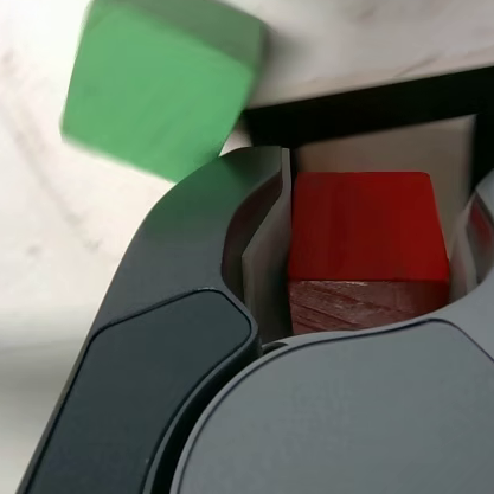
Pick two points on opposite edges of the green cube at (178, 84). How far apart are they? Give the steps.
Physical size: about 3.9 cm
Edge pixels: (80, 39), (239, 112)
Size in pixels = sqrt((239 - 80)^2 + (112 - 39)^2) = 175 px
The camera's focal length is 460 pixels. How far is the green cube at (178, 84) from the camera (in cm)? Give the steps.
Distance = focal length * physical size / size in pixels = 460 * 3.9 / 175 = 10.3 cm
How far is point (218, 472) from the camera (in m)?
0.05
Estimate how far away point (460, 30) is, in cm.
13.7
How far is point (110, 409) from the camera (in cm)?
6.2
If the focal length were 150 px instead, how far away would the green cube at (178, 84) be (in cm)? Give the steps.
Distance = focal length * physical size / size in pixels = 150 * 3.9 / 175 = 3.3 cm
